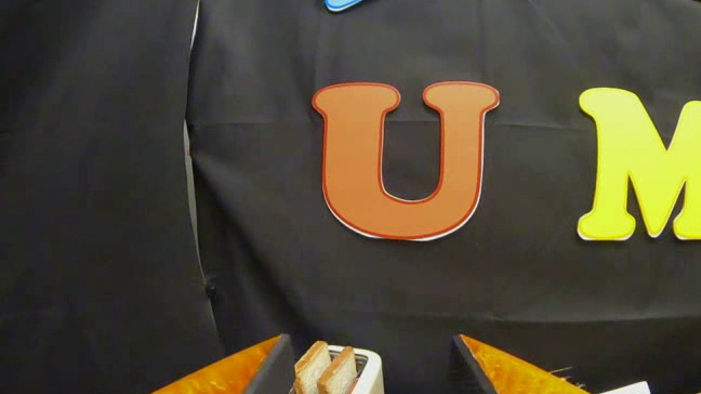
1. distance camera the surface at (621, 38)
A rough figure will do. Answer in a sentence.
In this image, the depth of the surface at (621, 38) is roughly 39 centimetres.
2. Tell me how far into the scene the surface at (164, 326) sits, measured from the camera. A rough figure will do. Answer in a sentence.
In this image, the depth of the surface at (164, 326) is roughly 57 centimetres.
3. Estimate the distance from the camera to the surface at (484, 78). A rough figure will do. Answer in a sentence.
Looking through the camera, the surface at (484, 78) is about 49 centimetres away.
4. How far are the surface at (120, 52) and the surface at (447, 100) from each other? A rough figure will do. Answer in a sentence.
Taking depth into account, the surface at (120, 52) and the surface at (447, 100) are 60 centimetres apart.
5. Estimate depth: the surface at (447, 100). A rough figure will do. Answer in a sentence.
The camera depth at the surface at (447, 100) is 51 centimetres.
